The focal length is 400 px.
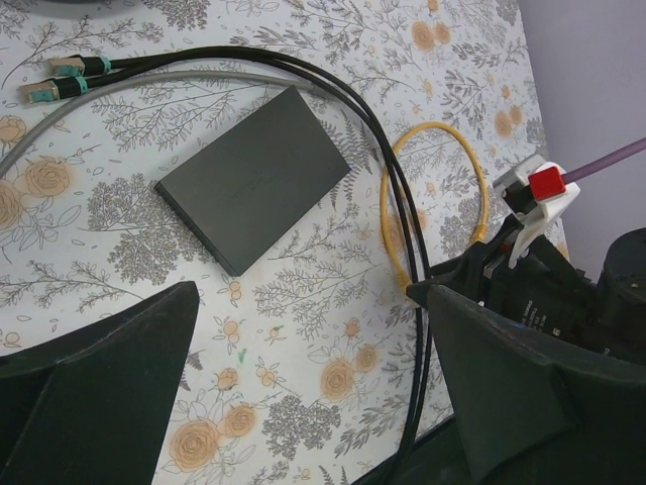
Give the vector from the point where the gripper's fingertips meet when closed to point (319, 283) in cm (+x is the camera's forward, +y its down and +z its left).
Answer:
(25.1, 1.9, -0.6)

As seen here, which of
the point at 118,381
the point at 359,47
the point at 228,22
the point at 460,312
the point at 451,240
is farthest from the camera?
the point at 451,240

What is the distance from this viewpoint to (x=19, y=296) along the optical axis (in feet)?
0.897

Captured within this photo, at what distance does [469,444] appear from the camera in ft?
0.363

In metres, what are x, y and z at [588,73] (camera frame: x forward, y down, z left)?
(0.607, -0.268, -0.425)

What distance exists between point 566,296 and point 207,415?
0.301 m

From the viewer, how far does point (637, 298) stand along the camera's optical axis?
214 millimetres

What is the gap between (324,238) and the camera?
407 mm

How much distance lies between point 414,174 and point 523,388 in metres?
0.421

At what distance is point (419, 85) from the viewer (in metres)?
0.495

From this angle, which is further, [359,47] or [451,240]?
[451,240]

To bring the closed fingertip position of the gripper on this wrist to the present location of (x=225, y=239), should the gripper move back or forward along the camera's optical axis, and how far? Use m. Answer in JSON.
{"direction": "forward", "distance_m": 0.178}

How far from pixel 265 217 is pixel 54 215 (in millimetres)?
160

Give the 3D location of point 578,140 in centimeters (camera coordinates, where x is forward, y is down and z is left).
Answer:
(63.7, -17.1, -43.0)

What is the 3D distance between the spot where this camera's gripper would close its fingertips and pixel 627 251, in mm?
202

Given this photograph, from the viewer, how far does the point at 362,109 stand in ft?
1.455

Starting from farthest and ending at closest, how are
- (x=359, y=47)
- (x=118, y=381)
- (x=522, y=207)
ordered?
(x=359, y=47)
(x=522, y=207)
(x=118, y=381)

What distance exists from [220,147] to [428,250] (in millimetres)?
280

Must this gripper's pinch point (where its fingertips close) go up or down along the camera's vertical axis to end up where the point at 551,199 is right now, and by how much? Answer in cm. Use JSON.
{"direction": "up", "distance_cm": 5.0}

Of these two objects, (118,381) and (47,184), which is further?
(47,184)

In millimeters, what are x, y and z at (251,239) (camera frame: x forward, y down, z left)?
(340, -5, 54)

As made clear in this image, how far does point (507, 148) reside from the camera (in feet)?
1.912

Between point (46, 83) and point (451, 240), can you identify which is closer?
point (46, 83)

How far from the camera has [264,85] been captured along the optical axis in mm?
383

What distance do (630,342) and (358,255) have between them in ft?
0.793

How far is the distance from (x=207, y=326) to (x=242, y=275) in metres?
0.054

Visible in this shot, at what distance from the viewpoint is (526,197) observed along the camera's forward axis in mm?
276
